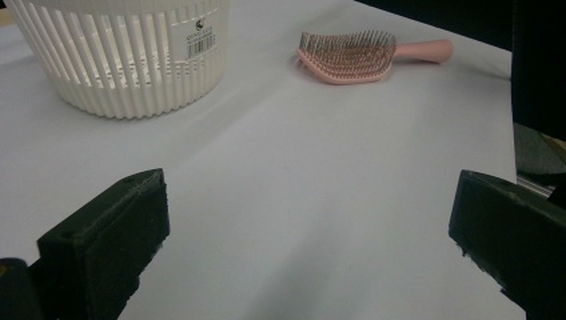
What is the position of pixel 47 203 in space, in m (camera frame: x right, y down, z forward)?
(-0.144, 0.027, 0.175)

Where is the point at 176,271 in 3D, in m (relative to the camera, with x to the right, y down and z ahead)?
(-0.057, 0.061, 0.157)

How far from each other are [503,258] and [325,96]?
25.0cm

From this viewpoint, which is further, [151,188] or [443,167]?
[443,167]

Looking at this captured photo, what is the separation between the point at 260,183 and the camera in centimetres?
20.9

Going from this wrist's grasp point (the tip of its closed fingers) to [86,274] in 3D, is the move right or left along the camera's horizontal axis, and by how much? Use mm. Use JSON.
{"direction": "left", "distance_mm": 49}

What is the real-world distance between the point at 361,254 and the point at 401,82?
0.807 ft

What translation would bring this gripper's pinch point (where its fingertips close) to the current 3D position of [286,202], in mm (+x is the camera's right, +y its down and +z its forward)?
(-7, 23, 88)

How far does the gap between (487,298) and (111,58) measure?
283 mm

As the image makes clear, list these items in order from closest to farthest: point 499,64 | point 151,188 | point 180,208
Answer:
point 151,188 < point 180,208 < point 499,64

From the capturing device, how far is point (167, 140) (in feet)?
0.742

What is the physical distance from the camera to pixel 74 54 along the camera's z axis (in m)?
0.191

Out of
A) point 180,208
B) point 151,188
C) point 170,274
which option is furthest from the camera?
point 180,208

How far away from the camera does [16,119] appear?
0.220 m

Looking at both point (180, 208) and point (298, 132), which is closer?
point (180, 208)

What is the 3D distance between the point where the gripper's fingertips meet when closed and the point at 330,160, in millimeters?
126

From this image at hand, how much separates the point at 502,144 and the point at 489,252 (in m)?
0.276

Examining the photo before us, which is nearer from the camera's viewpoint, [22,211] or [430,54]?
[22,211]

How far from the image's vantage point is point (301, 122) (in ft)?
0.871

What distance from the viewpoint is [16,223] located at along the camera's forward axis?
0.539 feet

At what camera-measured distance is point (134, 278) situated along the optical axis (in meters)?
0.072

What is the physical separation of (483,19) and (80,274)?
2.074ft

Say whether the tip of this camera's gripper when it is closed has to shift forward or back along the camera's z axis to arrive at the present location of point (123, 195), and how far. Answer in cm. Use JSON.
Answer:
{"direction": "back", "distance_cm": 4.2}

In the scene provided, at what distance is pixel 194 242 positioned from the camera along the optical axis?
171 mm

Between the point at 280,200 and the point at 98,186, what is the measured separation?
0.121 metres

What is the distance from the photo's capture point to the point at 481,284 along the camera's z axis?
17.6 centimetres

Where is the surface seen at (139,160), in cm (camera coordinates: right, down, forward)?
(-10.3, 0.1, 20.8)
